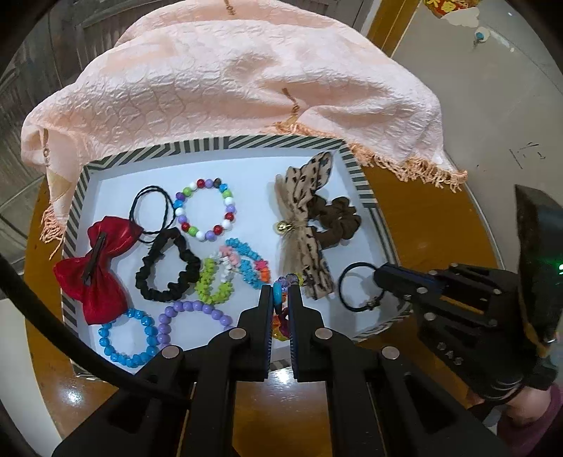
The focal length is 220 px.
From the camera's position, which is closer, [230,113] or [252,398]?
[252,398]

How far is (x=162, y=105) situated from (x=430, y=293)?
32.5 centimetres

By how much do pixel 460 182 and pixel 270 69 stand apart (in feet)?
1.47

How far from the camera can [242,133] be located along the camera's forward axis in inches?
10.84

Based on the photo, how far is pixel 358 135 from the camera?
307 mm

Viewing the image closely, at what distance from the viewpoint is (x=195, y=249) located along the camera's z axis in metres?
0.19

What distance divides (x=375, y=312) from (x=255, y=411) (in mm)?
158

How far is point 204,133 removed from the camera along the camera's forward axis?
0.26m

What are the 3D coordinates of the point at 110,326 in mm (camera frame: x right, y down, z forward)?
(-162, 85, 142)

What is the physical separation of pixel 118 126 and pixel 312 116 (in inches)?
10.93

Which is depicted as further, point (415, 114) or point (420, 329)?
point (415, 114)

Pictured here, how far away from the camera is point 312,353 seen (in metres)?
0.07

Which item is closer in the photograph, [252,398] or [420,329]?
[420,329]

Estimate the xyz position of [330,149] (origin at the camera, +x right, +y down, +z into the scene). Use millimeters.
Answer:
(64, -114, 265)

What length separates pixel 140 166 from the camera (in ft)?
0.67

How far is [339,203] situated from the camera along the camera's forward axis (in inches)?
9.03

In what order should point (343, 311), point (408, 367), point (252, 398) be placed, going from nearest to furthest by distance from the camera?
point (408, 367) → point (252, 398) → point (343, 311)

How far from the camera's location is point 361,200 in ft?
0.79

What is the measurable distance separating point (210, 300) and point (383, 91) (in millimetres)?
330

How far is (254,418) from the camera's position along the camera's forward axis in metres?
0.14

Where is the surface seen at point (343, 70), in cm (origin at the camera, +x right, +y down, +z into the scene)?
(8.3, -22.3, 21.8)

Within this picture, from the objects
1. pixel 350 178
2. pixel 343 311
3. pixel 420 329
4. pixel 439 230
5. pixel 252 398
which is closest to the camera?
pixel 420 329

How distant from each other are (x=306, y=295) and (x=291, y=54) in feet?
1.10
